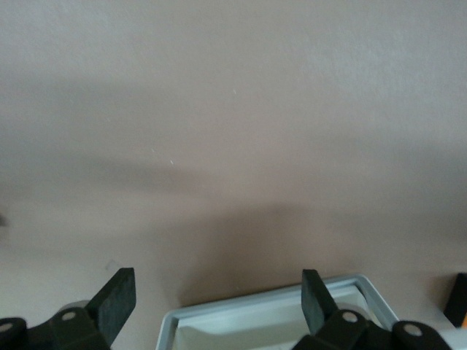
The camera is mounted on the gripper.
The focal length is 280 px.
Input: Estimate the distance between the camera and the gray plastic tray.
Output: 34.2 centimetres
